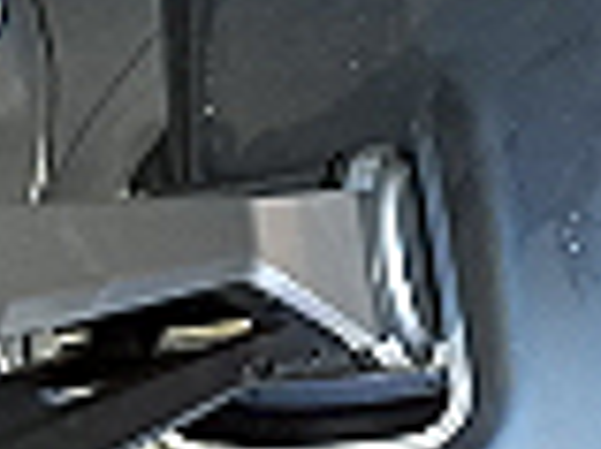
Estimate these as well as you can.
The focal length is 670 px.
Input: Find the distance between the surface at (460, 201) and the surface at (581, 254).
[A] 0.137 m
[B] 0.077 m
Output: [B]
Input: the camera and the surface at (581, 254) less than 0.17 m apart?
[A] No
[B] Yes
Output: [A]
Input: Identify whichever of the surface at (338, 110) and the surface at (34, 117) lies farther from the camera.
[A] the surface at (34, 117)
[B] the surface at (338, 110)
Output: [A]
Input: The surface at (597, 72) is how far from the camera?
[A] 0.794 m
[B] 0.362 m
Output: [B]
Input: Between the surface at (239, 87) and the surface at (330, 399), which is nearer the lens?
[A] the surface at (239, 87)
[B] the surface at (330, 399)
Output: [B]
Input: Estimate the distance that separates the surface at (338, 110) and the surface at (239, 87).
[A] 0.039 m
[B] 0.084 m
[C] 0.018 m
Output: [B]
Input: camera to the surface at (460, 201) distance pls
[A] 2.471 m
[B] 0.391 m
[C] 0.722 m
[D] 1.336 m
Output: [B]
